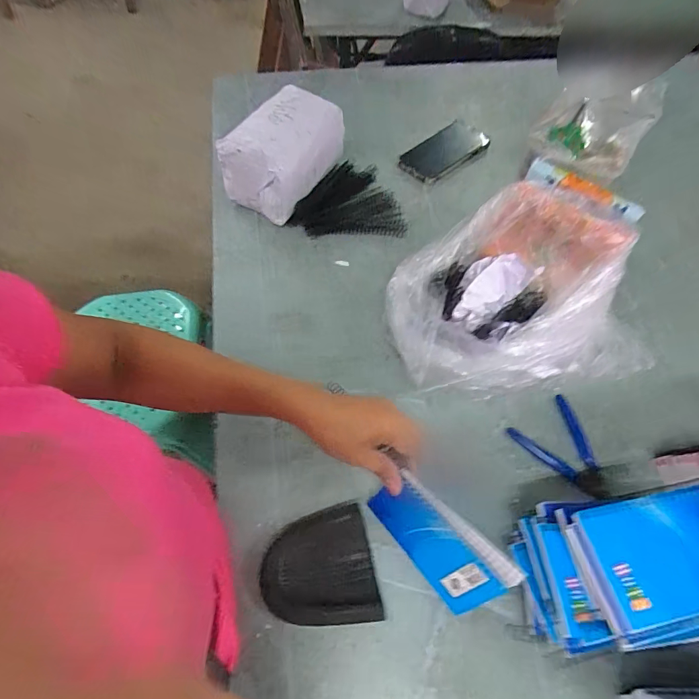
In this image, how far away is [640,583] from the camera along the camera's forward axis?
0.30 m

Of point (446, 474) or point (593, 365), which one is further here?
point (593, 365)

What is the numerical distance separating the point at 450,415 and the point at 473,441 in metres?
0.04

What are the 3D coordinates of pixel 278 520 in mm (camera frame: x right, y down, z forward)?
(-73, 176, 417)

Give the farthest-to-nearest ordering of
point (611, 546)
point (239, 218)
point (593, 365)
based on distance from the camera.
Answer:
1. point (239, 218)
2. point (593, 365)
3. point (611, 546)

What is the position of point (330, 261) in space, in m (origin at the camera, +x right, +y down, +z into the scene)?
(-0.028, -0.131, 0.601)

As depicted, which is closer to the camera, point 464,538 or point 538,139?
point 464,538

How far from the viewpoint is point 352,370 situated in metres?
0.51

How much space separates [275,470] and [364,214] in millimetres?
413

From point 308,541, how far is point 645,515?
294 mm

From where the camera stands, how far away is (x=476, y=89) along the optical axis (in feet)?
3.05

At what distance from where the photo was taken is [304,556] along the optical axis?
0.39m

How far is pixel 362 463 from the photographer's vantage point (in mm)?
364

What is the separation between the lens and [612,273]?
47.7 centimetres

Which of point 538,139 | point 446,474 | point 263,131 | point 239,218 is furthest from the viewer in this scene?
point 538,139

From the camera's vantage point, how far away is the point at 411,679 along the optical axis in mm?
357

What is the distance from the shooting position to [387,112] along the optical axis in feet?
3.03

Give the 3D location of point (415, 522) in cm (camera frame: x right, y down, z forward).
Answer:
(6.3, 16.6, 38.8)

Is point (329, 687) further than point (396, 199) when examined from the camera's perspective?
No

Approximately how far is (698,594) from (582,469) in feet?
0.56

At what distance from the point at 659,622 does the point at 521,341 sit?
24.8 cm

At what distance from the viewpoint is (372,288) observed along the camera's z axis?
56.6 cm

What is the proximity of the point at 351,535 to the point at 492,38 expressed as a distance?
164.7cm
